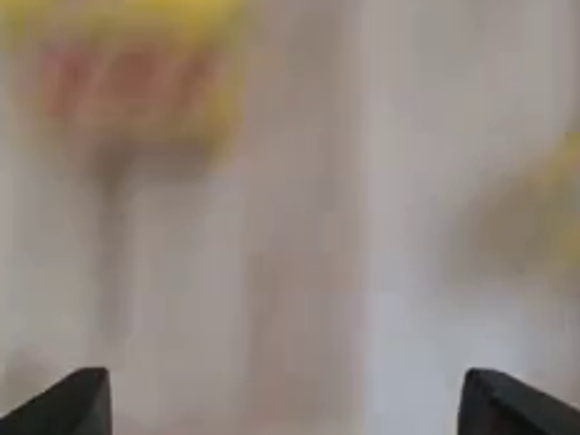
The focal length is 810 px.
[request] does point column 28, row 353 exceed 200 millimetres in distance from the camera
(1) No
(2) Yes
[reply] (2)
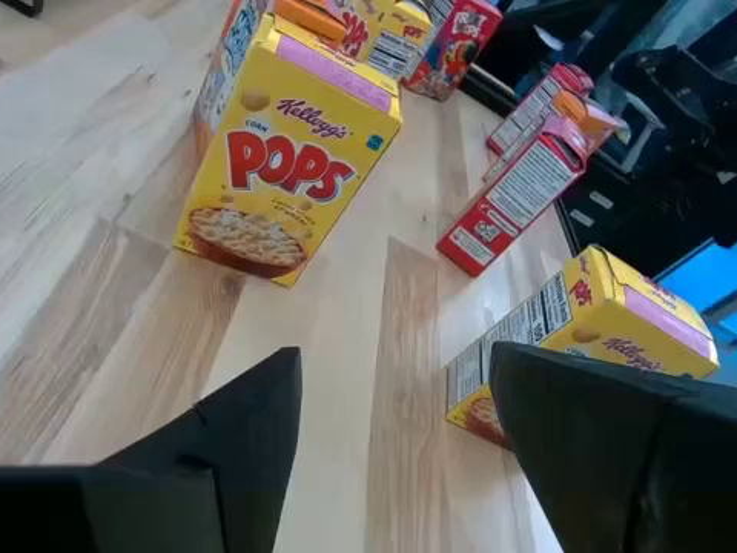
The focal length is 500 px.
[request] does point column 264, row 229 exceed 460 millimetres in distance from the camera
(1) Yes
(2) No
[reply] (2)
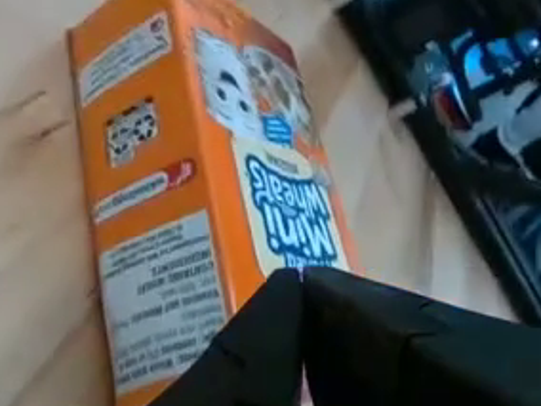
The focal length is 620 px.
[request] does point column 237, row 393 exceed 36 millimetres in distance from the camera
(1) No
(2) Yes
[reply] (2)
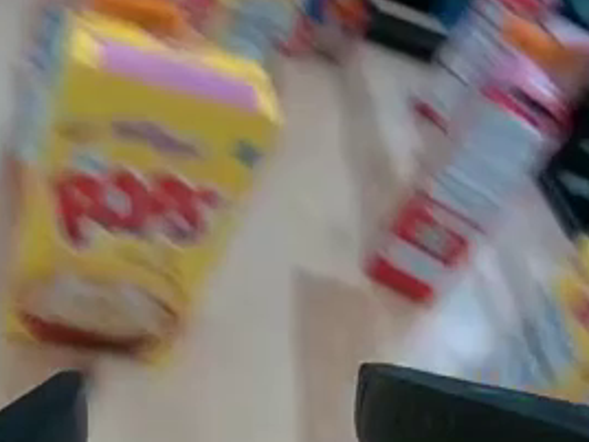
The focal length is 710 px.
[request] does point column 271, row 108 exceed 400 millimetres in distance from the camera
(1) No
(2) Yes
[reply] (1)
